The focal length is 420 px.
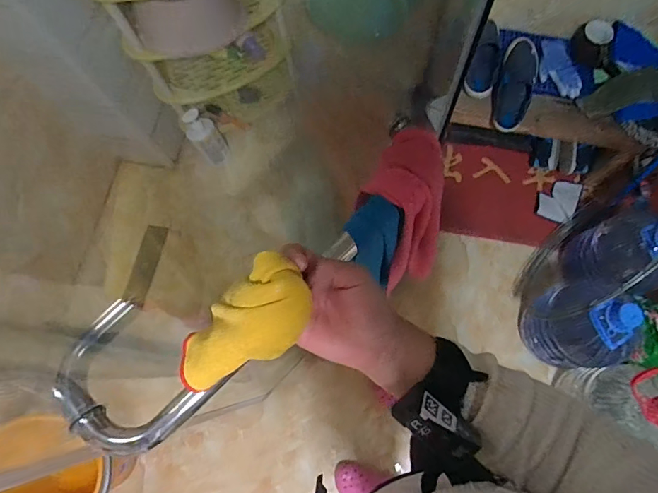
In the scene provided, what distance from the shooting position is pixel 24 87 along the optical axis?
1.140 meters

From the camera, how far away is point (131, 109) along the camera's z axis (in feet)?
4.467

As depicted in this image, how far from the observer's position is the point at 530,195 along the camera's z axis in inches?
60.18

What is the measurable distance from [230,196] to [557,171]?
4.030 feet

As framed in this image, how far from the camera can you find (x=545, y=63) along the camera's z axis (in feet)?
3.943

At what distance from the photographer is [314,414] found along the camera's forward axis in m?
1.348

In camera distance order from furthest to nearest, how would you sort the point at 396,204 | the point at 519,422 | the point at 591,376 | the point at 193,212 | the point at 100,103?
1. the point at 193,212
2. the point at 100,103
3. the point at 591,376
4. the point at 396,204
5. the point at 519,422

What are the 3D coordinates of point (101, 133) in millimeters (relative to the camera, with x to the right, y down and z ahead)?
(-701, -351, 1383)

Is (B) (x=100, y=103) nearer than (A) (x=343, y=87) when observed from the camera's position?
Yes

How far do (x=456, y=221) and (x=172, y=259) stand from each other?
108.4 cm

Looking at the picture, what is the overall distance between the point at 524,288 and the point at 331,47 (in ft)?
3.425

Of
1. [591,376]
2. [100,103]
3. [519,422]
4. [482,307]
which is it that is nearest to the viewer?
[519,422]

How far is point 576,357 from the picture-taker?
3.621 feet

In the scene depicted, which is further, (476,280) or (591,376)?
(476,280)

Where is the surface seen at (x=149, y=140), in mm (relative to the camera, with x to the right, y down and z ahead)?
(-608, -362, 1508)

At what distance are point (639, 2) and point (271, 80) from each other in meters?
1.125

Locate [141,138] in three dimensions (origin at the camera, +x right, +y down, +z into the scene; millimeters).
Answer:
(-623, -363, 1476)

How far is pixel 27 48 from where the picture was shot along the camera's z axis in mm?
1081

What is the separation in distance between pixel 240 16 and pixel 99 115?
1.677 ft

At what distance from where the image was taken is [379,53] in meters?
1.365

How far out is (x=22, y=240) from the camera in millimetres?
1277

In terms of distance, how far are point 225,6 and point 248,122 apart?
0.431m

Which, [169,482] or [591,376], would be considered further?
[169,482]
